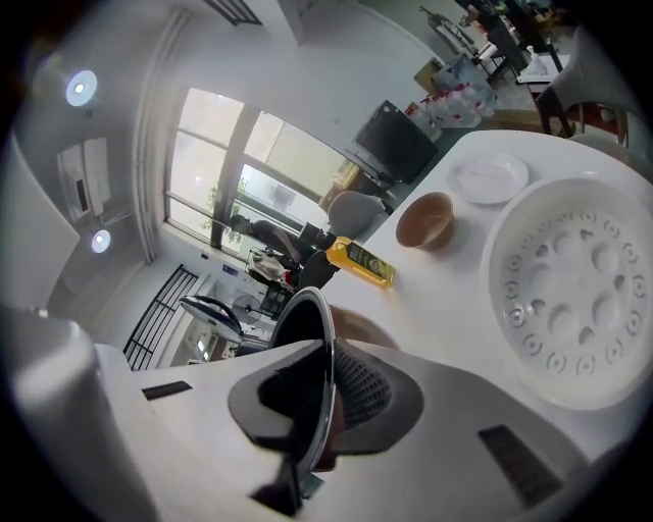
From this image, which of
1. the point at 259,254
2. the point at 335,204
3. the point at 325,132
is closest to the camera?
the point at 335,204

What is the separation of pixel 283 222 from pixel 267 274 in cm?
160.8

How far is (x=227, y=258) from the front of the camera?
4.901m

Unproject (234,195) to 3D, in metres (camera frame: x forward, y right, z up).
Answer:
(3.551, -2.505, 1.884)

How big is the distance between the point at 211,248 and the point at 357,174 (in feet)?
17.285

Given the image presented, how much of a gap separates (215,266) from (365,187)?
18.317 feet

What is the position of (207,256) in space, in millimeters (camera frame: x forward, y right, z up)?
(4677, -4264, 343)

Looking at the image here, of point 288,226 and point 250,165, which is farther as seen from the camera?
point 288,226

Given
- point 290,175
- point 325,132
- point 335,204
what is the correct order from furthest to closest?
point 290,175 > point 325,132 > point 335,204

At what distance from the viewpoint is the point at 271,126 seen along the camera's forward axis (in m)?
2.551

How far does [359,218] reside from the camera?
114.9cm

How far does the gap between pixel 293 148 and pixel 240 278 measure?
470.1cm

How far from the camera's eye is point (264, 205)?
149.15 inches

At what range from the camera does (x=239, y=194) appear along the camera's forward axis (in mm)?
3565

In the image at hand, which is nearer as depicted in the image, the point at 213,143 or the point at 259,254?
the point at 213,143

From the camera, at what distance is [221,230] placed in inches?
170.73

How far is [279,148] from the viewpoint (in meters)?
2.863

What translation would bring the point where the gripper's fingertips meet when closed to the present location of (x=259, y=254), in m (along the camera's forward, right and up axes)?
(4.312, -2.053, 0.403)

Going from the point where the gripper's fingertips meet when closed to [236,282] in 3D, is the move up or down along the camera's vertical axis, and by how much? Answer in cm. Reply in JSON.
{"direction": "down", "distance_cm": 60.8}

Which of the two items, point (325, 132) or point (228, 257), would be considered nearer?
point (325, 132)

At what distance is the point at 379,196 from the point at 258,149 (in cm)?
286.5

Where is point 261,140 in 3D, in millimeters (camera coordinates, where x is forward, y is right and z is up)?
(2727, -1478, 2789)

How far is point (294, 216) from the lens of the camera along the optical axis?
399.6cm

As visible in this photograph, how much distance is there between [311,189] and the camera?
3478mm

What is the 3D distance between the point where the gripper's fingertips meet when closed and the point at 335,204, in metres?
1.151

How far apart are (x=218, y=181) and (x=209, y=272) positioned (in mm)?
3625
